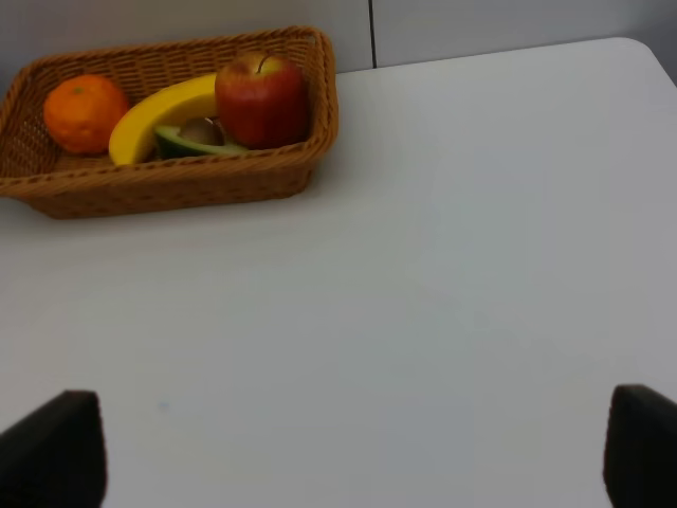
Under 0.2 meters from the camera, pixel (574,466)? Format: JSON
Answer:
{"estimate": false}
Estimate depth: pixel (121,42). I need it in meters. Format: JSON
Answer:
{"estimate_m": 0.622}
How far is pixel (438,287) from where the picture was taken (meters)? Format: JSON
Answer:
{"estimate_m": 0.466}
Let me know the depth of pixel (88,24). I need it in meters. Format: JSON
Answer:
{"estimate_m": 0.606}
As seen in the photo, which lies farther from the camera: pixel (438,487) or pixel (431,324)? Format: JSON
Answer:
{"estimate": "pixel (431,324)"}
